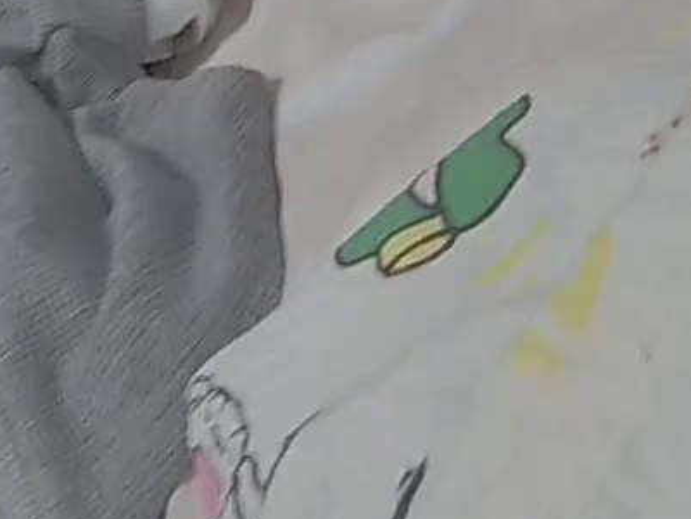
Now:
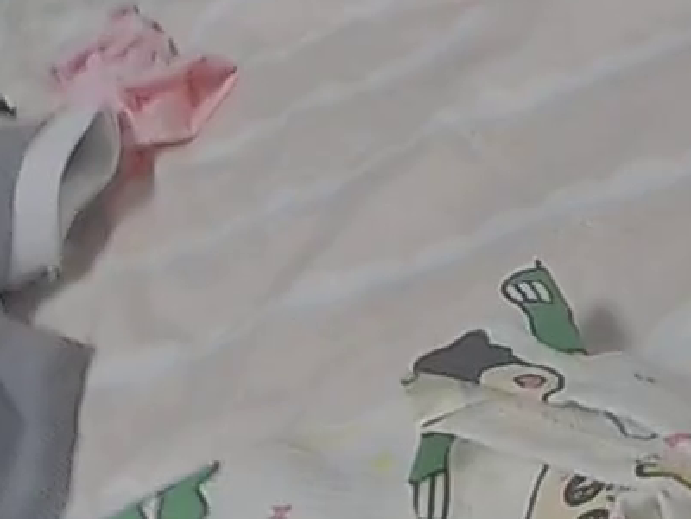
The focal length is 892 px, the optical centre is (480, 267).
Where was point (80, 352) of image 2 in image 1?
[261, 84]
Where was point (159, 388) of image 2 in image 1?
[386, 93]
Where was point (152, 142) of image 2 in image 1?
out of view
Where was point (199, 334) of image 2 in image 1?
[430, 11]
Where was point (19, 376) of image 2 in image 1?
[185, 135]
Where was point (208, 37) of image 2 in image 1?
out of view
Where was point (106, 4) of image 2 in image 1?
out of view
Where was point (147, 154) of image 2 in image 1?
out of view
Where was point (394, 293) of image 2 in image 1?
out of view
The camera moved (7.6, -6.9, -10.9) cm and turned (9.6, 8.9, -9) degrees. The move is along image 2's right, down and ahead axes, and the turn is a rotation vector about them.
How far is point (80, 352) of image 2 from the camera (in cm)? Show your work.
In image 1: (261, 84)
Lens distortion: too large to triangulate
Depth ≈ 40.9 cm
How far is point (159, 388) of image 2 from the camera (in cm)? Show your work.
In image 1: (386, 93)
Lens distortion: too large to triangulate
Depth ≈ 37.9 cm
